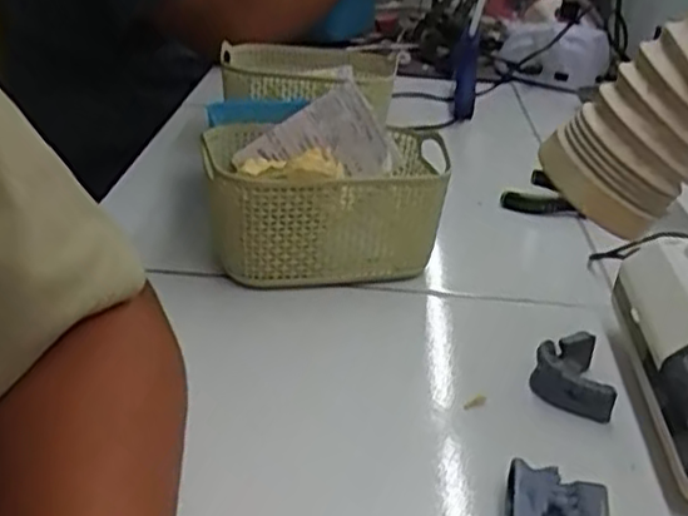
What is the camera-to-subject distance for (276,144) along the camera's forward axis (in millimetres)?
597

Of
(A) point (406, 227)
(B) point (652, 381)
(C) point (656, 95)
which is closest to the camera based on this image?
(C) point (656, 95)

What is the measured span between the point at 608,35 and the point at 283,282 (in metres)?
0.52

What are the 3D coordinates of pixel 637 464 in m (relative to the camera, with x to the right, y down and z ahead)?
(0.152, 0.107, 0.429)

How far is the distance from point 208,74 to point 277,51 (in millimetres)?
203

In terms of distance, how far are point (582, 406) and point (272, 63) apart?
44.0cm

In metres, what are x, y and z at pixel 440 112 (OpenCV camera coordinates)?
(0.106, -0.160, 0.919)

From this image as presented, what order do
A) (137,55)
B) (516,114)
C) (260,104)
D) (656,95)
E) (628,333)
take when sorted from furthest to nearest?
(137,55)
(516,114)
(260,104)
(628,333)
(656,95)

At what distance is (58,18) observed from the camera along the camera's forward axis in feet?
3.42

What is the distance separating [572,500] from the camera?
0.38 metres

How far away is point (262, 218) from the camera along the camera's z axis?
53.0 centimetres

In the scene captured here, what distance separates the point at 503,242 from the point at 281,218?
0.888ft

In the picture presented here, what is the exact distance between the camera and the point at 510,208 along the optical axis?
2.292ft

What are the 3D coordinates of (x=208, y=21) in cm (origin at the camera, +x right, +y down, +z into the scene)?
(-14.5, -25.4, 91.5)

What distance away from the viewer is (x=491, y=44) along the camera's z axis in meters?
1.02

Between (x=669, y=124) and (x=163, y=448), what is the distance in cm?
23.9

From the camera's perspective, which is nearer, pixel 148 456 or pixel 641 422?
pixel 148 456

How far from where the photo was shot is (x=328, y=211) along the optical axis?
1.762 feet

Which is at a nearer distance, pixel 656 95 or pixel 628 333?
pixel 656 95

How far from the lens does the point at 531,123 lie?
85.7 cm

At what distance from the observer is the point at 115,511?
304 mm

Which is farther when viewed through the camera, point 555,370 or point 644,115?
point 555,370

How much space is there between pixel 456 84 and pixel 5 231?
65.4 centimetres
